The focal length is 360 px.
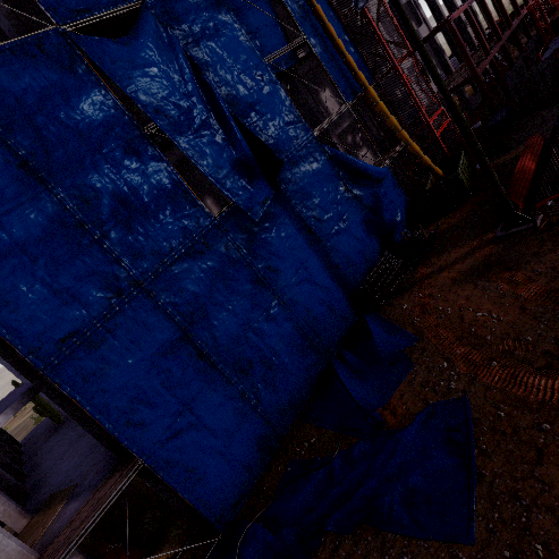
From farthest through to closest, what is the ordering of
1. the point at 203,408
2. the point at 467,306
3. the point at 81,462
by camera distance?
the point at 81,462
the point at 467,306
the point at 203,408

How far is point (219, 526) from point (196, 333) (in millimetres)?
6551

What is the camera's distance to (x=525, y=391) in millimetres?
9474

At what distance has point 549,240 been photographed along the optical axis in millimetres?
14016

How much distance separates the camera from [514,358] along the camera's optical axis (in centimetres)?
1059

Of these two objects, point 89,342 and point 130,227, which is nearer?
point 89,342

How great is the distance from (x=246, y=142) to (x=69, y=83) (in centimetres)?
683

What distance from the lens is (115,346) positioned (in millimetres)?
10829

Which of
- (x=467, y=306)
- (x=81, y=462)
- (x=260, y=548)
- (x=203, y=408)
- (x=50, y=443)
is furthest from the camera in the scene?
(x=50, y=443)

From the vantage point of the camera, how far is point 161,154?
13.5m

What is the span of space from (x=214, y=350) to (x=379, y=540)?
7.48 meters

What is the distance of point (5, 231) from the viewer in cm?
981

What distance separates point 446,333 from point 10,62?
16.6 m

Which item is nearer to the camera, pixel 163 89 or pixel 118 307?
pixel 118 307

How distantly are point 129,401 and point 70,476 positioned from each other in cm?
708

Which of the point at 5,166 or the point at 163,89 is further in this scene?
the point at 163,89

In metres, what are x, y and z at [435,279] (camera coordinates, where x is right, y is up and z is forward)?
(6.78, -0.09, 16.62)

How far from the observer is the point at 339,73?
2158 centimetres

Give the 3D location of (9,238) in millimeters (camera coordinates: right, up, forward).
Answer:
(-7678, 1140, 9834)

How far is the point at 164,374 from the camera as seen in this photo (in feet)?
37.9

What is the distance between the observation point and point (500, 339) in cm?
1148

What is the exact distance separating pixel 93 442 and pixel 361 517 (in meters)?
13.0

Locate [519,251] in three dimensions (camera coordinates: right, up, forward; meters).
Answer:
(8.95, 0.97, 14.59)
